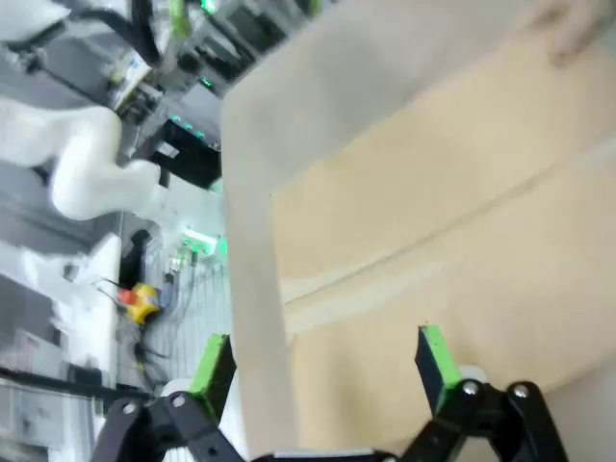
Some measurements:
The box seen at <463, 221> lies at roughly 22.0 cm from the camera.
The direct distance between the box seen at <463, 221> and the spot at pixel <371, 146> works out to 11.3 cm.
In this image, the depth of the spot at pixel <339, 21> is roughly 57.9 cm.
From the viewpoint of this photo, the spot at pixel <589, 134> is 17.7 cm away.
